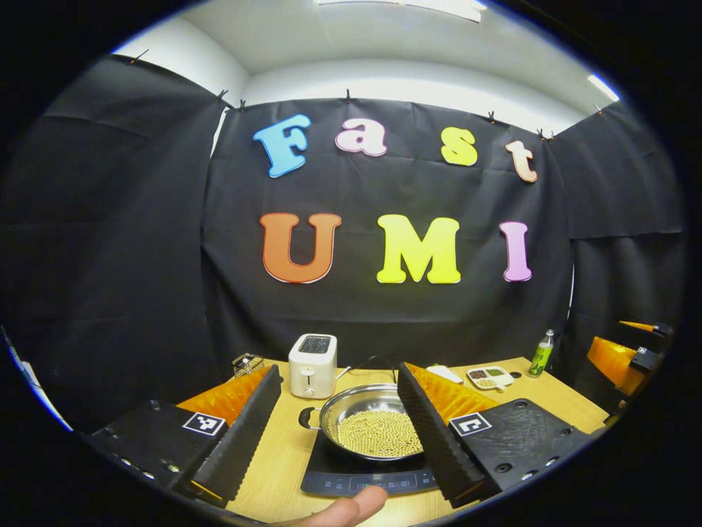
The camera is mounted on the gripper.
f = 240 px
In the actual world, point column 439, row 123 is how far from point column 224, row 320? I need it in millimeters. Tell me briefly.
Just about 1388 mm.
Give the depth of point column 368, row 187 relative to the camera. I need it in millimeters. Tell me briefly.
The depth is 886 mm.
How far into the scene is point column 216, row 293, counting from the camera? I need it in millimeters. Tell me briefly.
Maybe 839 mm.
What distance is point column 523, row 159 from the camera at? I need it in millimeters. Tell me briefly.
I'd say 791 mm.
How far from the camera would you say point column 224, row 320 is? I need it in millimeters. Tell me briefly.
It's about 837 mm away.
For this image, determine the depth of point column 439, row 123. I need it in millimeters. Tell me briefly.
Approximately 860 mm.
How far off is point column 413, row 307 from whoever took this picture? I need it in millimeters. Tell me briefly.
Roughly 845 mm.
